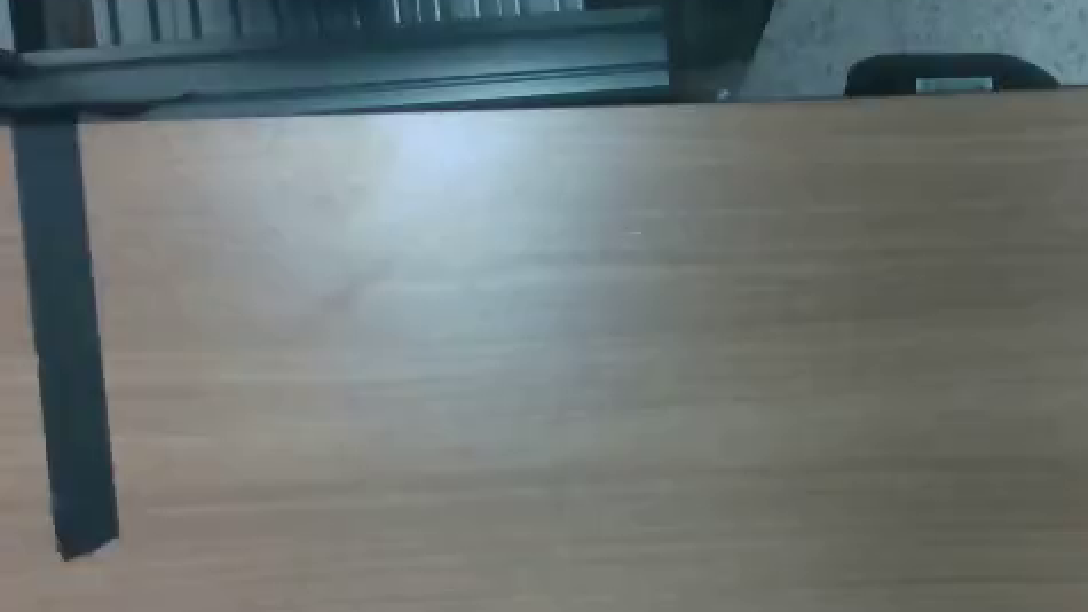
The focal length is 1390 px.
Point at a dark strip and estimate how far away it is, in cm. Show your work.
Location: (49, 152)
Endpoints: (43, 119), (89, 550)
Size in pixels = sqrt((89 - 43)^2 + (550 - 119)^2) = 433 px
Actual size ≈ 15.6 cm
Distance from the camera = focal length * actual size / size in pixels = 1390 * 15.6 / 433 = 50.1 cm
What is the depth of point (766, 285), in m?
0.52
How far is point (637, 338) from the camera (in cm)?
51.8
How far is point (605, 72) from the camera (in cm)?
94.8
